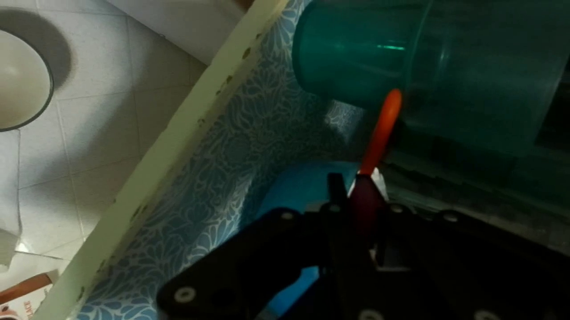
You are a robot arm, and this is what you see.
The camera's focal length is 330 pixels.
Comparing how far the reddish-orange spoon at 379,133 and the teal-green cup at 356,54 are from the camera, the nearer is the reddish-orange spoon.
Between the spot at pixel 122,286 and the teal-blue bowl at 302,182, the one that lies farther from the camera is the teal-blue bowl at 302,182.
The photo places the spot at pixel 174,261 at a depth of 18 centimeters.
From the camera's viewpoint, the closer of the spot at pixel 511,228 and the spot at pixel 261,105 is the spot at pixel 261,105.
